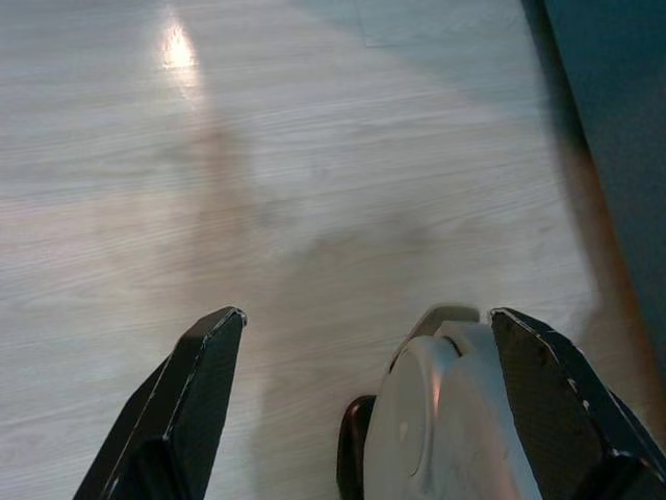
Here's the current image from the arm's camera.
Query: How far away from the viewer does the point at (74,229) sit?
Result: 490 mm
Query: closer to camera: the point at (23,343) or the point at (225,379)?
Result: the point at (225,379)
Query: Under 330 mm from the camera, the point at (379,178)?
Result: no
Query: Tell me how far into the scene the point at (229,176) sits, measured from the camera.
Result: 533 mm
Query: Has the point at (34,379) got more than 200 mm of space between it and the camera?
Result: yes
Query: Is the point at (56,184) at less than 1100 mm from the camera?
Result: yes
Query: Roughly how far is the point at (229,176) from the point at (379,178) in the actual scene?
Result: 193 mm
